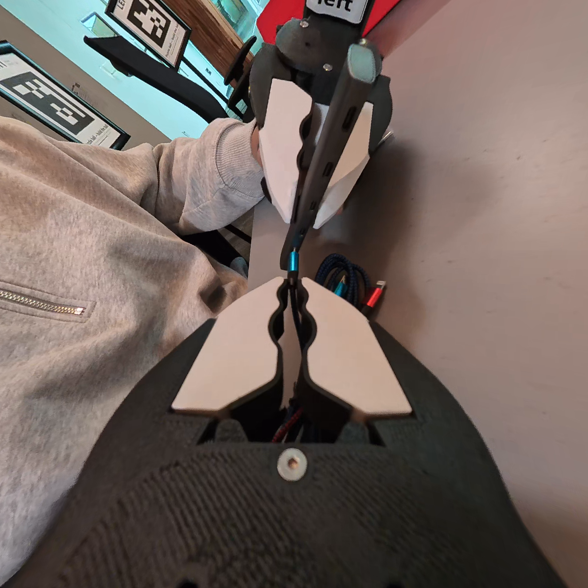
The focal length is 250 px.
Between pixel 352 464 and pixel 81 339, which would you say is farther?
pixel 81 339

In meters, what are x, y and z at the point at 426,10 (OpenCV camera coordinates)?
(0.133, -0.285, 0.247)

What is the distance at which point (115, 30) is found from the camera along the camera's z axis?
136.79 inches

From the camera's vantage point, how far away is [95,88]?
302.6 centimetres

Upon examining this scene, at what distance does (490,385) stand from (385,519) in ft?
0.31

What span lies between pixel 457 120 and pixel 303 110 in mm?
111

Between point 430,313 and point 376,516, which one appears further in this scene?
point 430,313

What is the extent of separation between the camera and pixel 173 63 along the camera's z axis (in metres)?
1.25

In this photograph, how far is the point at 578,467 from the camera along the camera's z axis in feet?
0.28

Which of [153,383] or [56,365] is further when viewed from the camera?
[56,365]

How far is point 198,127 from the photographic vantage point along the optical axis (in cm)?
386.5

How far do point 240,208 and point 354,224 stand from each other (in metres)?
0.20

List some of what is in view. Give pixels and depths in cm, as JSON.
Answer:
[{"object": "grey table", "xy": [477, 222], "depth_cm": 13.6}, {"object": "red plug", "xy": [375, 294], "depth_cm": 15.5}]

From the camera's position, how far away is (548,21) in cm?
15.3

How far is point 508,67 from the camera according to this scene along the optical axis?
160 mm

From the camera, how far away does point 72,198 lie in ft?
0.86

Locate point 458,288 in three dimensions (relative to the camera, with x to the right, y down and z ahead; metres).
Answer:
(0.087, -0.003, 0.130)

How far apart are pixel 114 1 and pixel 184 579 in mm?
1854
